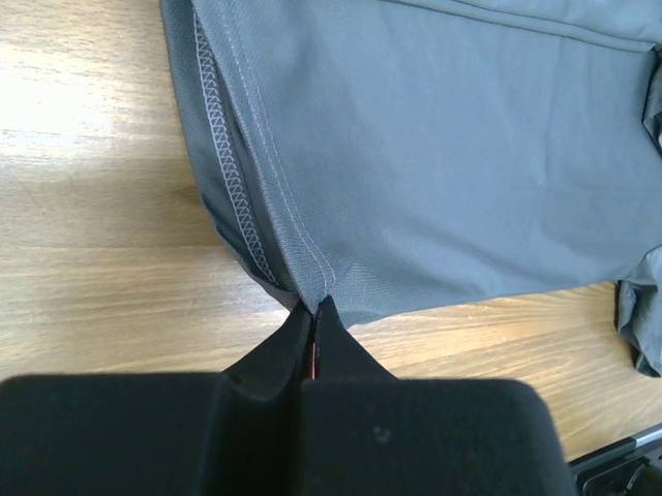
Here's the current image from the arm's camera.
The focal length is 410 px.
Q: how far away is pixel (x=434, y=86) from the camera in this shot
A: 23.6 cm
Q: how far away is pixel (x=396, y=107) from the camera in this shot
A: 22.7 cm
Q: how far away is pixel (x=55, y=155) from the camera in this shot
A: 16.2 cm
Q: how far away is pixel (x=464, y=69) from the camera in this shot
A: 24.4 cm
